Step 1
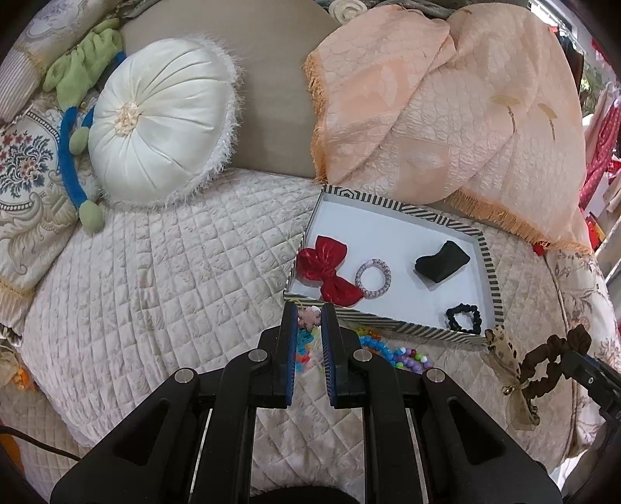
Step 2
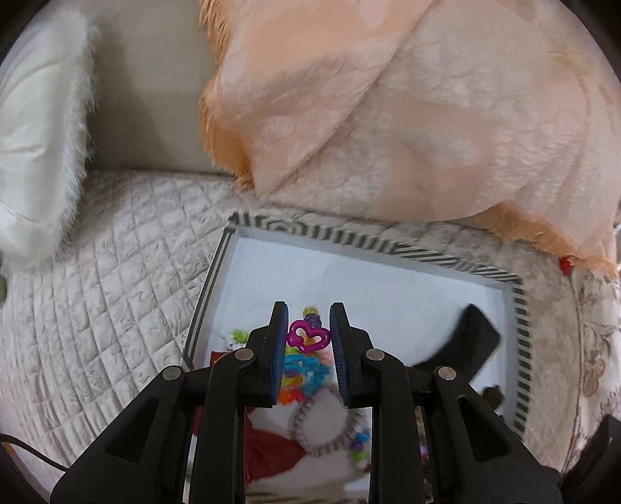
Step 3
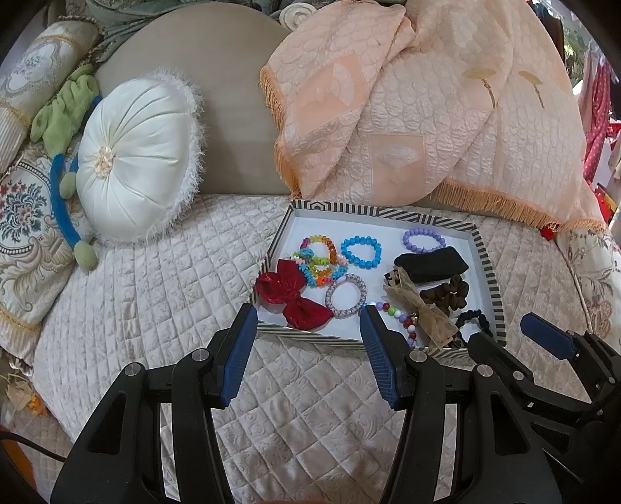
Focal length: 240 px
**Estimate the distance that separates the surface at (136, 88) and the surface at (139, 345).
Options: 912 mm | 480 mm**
480 mm

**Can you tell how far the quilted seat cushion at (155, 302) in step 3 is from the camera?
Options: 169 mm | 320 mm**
320 mm

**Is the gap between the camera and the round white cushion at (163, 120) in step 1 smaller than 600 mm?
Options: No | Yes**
Yes

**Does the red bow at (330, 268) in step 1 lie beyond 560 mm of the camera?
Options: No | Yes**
No

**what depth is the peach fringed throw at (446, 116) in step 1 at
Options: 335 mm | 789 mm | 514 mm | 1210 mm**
335 mm

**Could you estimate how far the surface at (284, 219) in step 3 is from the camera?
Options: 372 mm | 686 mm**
372 mm

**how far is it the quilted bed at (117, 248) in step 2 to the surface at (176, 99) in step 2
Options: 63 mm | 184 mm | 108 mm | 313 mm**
184 mm

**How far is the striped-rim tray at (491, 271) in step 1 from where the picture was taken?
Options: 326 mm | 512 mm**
326 mm

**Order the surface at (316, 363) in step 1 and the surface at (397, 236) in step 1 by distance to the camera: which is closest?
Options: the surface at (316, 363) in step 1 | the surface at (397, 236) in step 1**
the surface at (316, 363) in step 1

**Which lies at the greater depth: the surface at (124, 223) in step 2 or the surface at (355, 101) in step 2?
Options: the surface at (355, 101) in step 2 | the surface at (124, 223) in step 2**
the surface at (124, 223) in step 2

